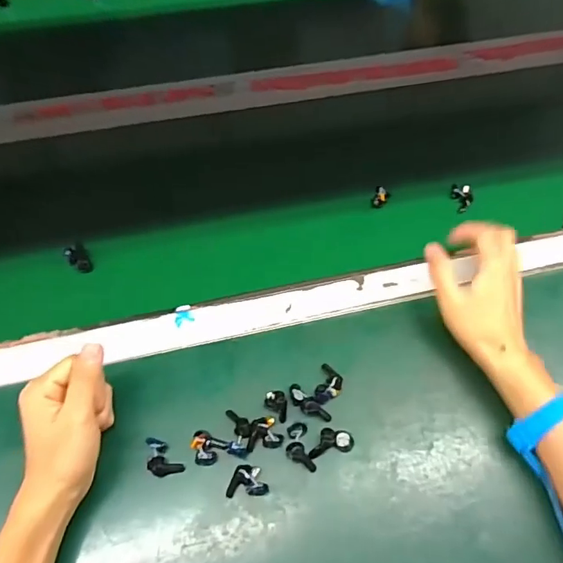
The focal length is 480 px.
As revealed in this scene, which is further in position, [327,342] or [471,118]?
[471,118]

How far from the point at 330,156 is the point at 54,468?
0.685 metres

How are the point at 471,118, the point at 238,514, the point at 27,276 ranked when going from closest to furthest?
the point at 238,514
the point at 471,118
the point at 27,276

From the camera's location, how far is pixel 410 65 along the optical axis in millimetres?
772

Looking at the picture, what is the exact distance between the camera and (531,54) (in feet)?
2.560

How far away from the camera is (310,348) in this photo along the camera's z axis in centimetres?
48.3

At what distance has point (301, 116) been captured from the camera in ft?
2.762

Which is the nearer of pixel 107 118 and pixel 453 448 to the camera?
pixel 453 448

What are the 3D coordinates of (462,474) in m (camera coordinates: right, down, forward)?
(0.161, 0.171, 0.426)

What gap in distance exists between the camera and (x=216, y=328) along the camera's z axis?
499 millimetres

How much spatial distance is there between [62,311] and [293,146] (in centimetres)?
57.6

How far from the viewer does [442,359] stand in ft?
1.572

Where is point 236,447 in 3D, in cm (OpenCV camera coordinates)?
(-3.9, 14.6, 42.3)

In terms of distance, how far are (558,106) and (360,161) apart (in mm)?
342

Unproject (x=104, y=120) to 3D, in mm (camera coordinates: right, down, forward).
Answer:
(-276, -251, 749)

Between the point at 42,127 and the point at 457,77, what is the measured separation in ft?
2.179

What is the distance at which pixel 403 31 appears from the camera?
1.521 metres

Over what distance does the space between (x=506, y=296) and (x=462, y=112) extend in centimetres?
49.8

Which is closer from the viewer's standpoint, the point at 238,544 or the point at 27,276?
the point at 238,544

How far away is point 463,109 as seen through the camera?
2.712ft

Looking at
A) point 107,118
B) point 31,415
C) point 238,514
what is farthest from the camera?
point 107,118

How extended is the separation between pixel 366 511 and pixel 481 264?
0.249m

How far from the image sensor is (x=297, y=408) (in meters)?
0.450
